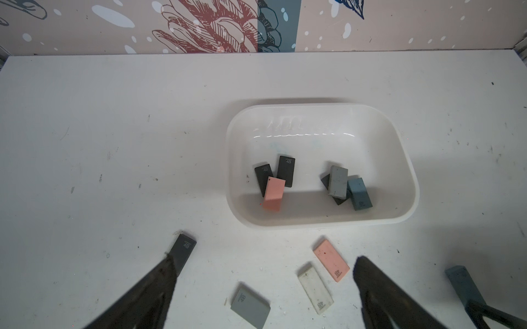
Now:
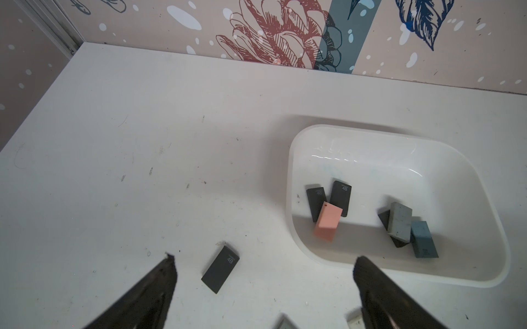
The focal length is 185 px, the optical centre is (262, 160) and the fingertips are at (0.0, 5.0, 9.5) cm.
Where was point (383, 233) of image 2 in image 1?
[325, 195]
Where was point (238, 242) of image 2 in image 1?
[194, 228]
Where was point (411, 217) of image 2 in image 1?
[347, 176]
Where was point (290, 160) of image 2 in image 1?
[229, 145]
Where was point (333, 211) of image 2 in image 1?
[276, 184]
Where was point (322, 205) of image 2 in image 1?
[267, 180]
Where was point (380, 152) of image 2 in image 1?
[316, 122]
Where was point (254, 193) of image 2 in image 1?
[205, 181]
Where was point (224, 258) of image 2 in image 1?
[181, 245]
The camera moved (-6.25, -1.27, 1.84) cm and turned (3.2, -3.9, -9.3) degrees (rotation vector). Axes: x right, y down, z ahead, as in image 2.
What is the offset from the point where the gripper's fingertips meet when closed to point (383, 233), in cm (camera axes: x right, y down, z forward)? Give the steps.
In image 1: (325, 195)
Lens distortion: small
With the camera's turn undone = (325, 195) rotated by (-3.2, 3.9, 9.3) degrees = (333, 218)
Parallax in x = 333 - 383 = -50 px
Pixels from centre = 333 - 262 = 71 px
Depth = (focal length * move right - pixels from centre * move ahead) / parallax = (185 * (-6.25) - 71 * 1.84) / (-50) = (-1156.25 - 130.64) / (-50) = -1286.89 / (-50) = 25.7 cm
Right of the camera: about 16.7 cm
Down from the camera: about 9.5 cm
From the fingertips = (right, down, depth) - fingertips = (16.7, 9.5, 25.7) - (0.0, 5.0, 9.5) = (16.7, 4.5, 16.2) cm
Between the fingers? no
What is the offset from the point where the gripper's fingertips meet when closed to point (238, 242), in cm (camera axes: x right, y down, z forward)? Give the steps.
In image 1: (194, 228)
Lens distortion: small
With the camera's turn undone = (194, 228) rotated by (-3.2, 3.9, 9.3) degrees = (196, 227)
Parallax in x = 196 - 238 = -42 px
Pixels from centre = 196 - 262 = -66 px
Depth = (focal length * move right - pixels from centre * move ahead) / parallax = (185 * (-6.25) - (-66) * 1.84) / (-42) = (-1156.25 - (-121.44)) / (-42) = -1034.81 / (-42) = 24.6 cm
Right of the camera: about -3.2 cm
Down from the camera: about 10.1 cm
From the fingertips = (right, down, depth) - fingertips = (-3.2, 10.1, 24.6) - (0.0, 5.0, 9.5) = (-3.2, 5.1, 15.1) cm
Between the fingers? no
